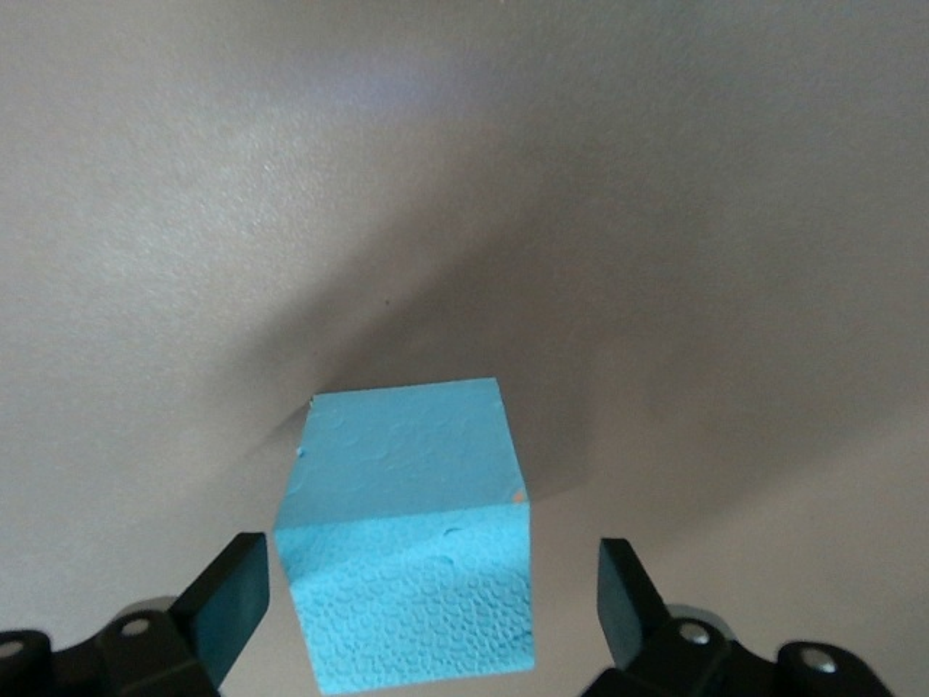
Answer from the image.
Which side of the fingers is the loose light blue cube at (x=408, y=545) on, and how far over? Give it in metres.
left 0.004 m

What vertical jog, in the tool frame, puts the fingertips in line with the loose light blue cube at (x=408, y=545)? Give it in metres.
up 0.021 m

